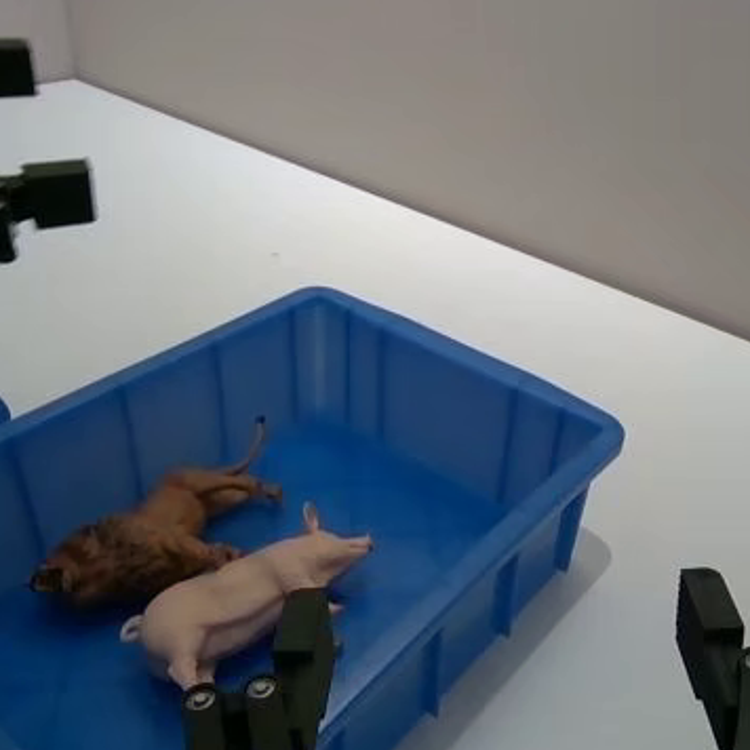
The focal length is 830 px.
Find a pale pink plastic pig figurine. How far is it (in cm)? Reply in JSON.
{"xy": [211, 616], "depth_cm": 29.0}
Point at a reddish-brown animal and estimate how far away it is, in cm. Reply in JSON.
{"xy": [121, 559], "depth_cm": 30.9}
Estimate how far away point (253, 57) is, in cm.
71.1
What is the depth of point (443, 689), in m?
0.305
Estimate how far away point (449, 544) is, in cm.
37.3
